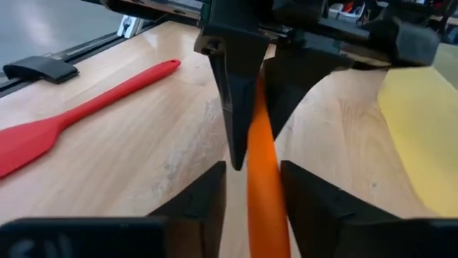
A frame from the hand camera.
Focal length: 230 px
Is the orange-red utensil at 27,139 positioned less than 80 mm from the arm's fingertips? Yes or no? no
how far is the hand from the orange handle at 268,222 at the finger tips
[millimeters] 30 mm
